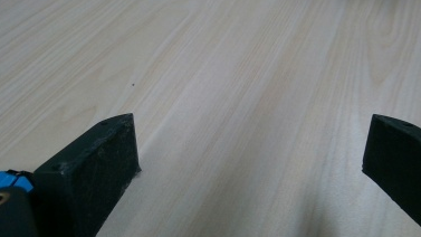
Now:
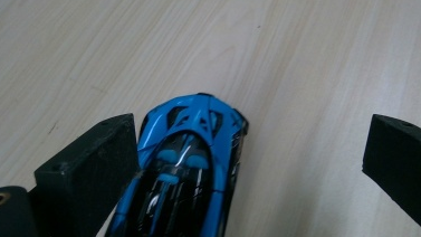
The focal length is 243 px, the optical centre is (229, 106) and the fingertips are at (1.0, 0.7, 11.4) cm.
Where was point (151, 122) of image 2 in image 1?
out of view
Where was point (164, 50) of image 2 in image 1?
[14, 105]
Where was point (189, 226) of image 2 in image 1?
out of view
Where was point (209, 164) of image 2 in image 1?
out of view
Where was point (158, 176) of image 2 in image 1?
out of view
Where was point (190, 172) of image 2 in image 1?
out of view
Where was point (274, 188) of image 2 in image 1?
out of view
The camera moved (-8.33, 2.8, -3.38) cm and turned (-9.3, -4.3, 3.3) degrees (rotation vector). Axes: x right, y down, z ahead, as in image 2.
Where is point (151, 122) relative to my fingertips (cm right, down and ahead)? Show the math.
Match in image 1: out of view, so can't triangulate
Depth by eye ≈ 16.0 cm
Right of the camera = (x - centre x) * depth / focal length = (151 - 229) * 16.0 / 243 = -5.1 cm
Down from the camera = (y - centre y) * depth / focal length = (122 - 106) * 16.0 / 243 = 1.1 cm
Offset = (right, down, depth) - fingertips = (-5.1, 1.1, 16.0) - (1.0, 0.7, 11.4) = (-6.1, 0.4, 4.6) cm
Is that point where the fingertips would close? no
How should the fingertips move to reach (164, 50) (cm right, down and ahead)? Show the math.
Match in image 1: (14, 105)
Lens distortion: small
Corrected for the turn = (14, 105) rotated by (9.3, 4.3, -3.3) degrees = (42, 78)
Disparity in x = 42 - 164 = -122 px
Pixels from centre = 42 - 229 = -187 px
Depth = (focal length * move right - pixels from centre * move ahead) / disparity = (243 * (-8.33) - (-187) * (-3.38)) / (-122) = (-2024.19 - 632.06) / (-122) = -2656.25 / (-122) = 21.8 cm
Right of the camera = (x - centre x) * depth / focal length = (164 - 229) * 21.8 / 243 = -5.8 cm
Down from the camera = (y - centre y) * depth / focal length = (50 - 106) * 21.8 / 243 = -5.0 cm
Offset = (right, down, depth) - fingertips = (-5.8, -5.0, 21.8) - (1.0, 0.7, 11.4) = (-6.8, -5.7, 10.4) cm
Is that point where the fingertips would close? no
